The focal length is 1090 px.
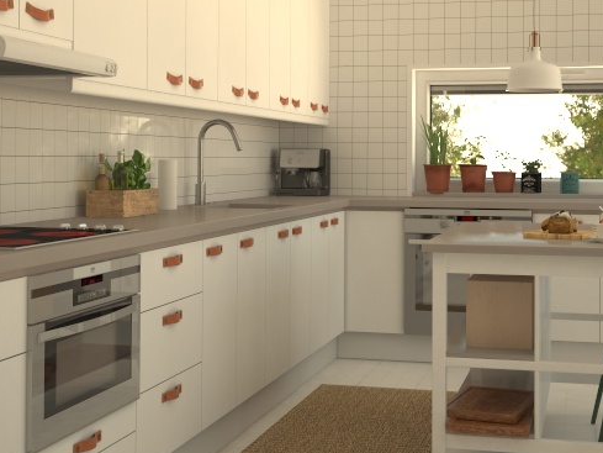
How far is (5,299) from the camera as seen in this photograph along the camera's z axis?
266cm

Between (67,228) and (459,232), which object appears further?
(459,232)

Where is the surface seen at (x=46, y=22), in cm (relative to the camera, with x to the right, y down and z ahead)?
(-77, -61, 327)

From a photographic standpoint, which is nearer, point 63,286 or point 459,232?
point 63,286

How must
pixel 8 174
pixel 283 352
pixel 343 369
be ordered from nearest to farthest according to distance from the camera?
pixel 8 174, pixel 283 352, pixel 343 369

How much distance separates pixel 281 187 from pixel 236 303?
2526 mm

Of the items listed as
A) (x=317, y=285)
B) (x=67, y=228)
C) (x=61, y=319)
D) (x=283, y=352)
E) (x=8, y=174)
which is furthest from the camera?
(x=317, y=285)

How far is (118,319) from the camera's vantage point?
328cm

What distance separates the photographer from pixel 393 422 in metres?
4.84

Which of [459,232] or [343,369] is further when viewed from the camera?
[343,369]

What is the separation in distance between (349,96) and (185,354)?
10.9 ft

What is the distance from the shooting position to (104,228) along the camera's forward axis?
3418 mm

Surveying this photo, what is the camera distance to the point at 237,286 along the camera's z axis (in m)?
4.41

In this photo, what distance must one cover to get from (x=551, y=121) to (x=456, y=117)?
59cm

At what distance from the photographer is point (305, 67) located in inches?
247

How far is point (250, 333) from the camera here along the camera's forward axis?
461 centimetres

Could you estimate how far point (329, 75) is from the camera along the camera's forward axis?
270 inches

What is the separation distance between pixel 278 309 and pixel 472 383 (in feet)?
3.04

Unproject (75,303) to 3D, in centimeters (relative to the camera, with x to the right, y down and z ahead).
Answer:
(-61, 21, 300)

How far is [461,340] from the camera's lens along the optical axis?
13.7 ft

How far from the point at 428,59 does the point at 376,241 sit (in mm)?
1240

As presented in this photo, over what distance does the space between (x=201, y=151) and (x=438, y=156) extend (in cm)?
193

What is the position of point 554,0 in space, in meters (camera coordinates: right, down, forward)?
(1.52, -1.36, 6.49)
